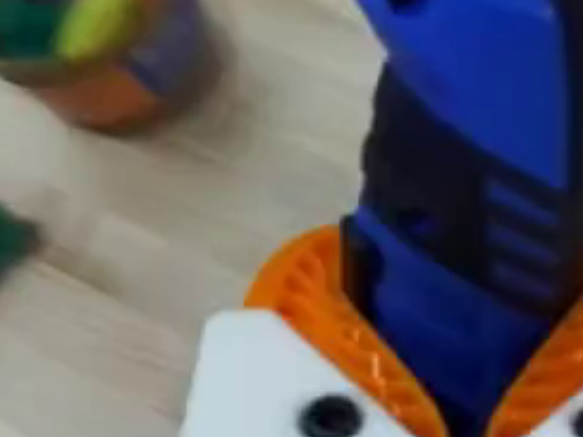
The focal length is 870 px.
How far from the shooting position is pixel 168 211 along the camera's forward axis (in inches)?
22.79

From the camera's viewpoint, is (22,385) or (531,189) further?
(22,385)

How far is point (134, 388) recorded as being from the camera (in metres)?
0.540

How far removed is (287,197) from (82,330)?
0.481 feet

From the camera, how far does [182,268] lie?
1.840 ft

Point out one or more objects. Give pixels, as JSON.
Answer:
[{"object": "screwdriver", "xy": [481, 125]}]

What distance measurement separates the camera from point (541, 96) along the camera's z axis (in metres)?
0.150

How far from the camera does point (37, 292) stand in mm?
581

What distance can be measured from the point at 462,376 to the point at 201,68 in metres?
0.461

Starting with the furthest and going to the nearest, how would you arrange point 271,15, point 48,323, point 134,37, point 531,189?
1. point 271,15
2. point 48,323
3. point 134,37
4. point 531,189

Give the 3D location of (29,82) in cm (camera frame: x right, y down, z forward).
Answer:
(-15.0, -8.0, 54.3)

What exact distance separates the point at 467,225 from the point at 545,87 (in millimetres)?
30

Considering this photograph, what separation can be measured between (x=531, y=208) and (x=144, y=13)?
40.5 centimetres

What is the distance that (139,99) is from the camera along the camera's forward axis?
57.6 centimetres

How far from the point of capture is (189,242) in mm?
567

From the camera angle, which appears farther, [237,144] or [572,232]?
[237,144]

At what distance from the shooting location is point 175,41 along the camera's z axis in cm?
56.0

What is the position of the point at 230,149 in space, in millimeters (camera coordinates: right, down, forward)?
(-38, -46, 585)
